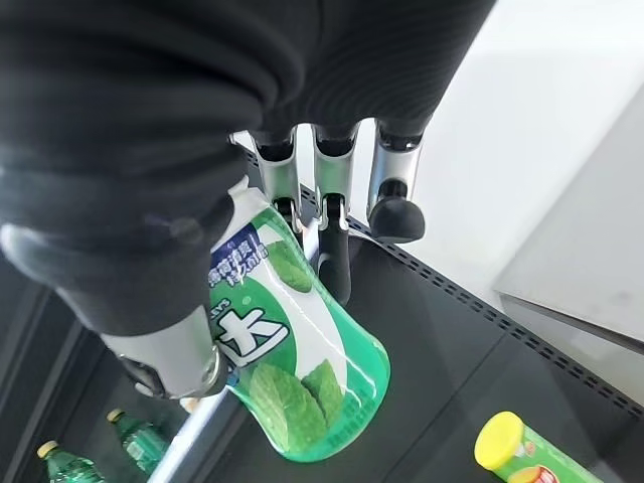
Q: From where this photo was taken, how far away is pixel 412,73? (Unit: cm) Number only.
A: 6.9
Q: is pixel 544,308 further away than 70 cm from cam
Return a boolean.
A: False
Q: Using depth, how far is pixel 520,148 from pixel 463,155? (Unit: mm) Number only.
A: 96
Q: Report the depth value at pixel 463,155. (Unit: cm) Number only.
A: 62.1
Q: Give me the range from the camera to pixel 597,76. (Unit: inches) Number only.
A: 21.6
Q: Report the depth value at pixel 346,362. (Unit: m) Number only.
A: 0.114
